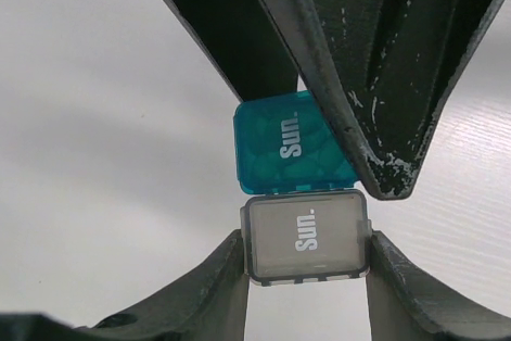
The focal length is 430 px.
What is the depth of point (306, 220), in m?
0.133
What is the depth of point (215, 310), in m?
0.092
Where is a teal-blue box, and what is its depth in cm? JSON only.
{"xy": [286, 148], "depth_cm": 13.3}
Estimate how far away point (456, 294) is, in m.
0.089
